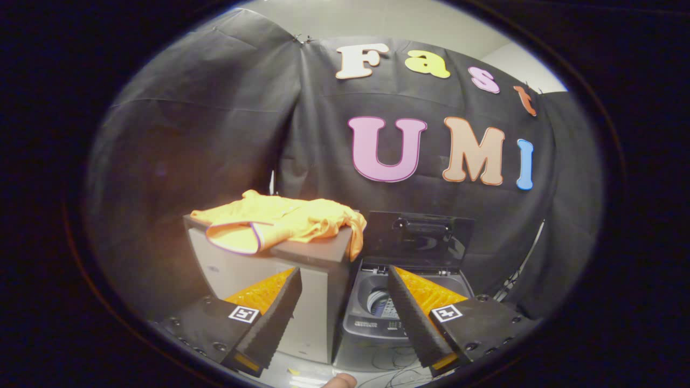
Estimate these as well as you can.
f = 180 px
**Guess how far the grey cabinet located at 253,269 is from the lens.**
24.8 centimeters

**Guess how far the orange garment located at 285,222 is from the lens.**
29.1 centimeters

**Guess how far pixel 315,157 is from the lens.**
74.1 centimeters

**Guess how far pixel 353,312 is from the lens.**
34.7 centimeters

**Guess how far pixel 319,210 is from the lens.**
35.9 centimeters

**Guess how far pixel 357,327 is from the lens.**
29.5 centimeters

